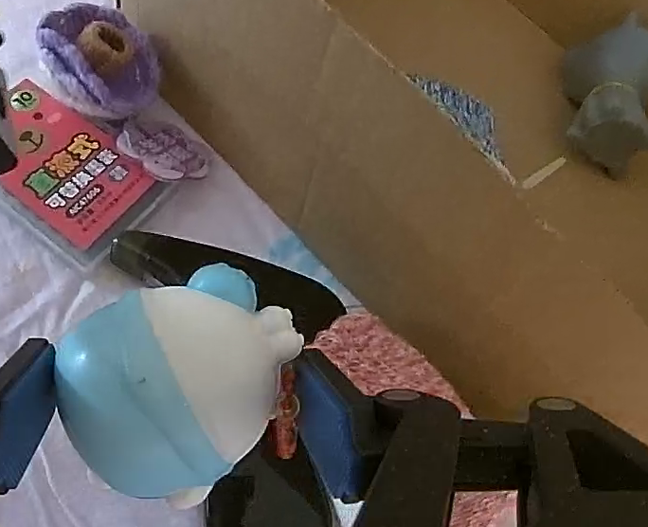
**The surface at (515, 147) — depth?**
Maybe 32.5 centimeters.

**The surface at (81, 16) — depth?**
Maybe 24.9 centimeters.

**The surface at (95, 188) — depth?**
Maybe 25.1 centimeters.

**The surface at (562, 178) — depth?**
Maybe 32.1 centimeters.

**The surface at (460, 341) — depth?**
Maybe 22.5 centimeters.

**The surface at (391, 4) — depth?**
Maybe 35.3 centimeters.

